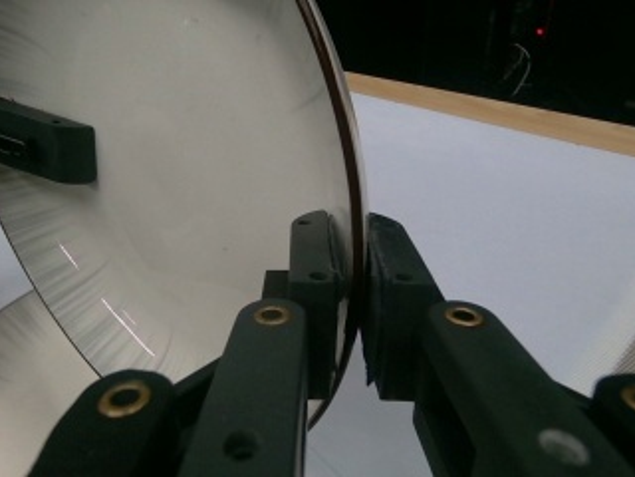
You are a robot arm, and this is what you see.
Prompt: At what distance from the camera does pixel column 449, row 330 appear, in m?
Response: 0.067 m

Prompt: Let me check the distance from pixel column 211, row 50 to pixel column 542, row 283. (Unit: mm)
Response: 240 mm

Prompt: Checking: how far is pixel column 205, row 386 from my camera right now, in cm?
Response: 6.5 cm

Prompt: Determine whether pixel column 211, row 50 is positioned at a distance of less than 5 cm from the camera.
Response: No

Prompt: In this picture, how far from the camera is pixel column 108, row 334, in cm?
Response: 17.6 cm

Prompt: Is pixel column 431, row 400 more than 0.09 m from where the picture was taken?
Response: No

